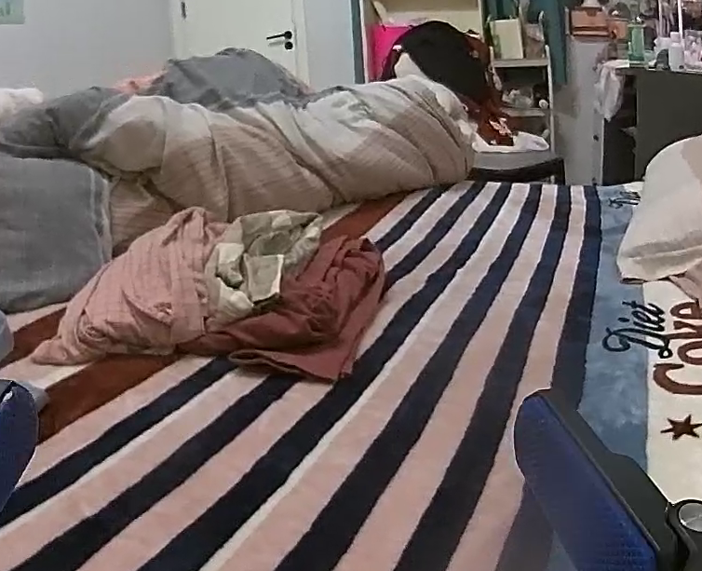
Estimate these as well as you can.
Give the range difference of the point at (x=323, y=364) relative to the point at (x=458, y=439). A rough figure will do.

11cm

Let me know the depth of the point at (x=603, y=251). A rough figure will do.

86cm

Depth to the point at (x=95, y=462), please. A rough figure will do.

42cm

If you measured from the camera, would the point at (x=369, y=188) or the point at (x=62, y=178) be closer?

The point at (x=62, y=178)

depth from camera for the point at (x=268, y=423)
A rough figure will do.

49cm

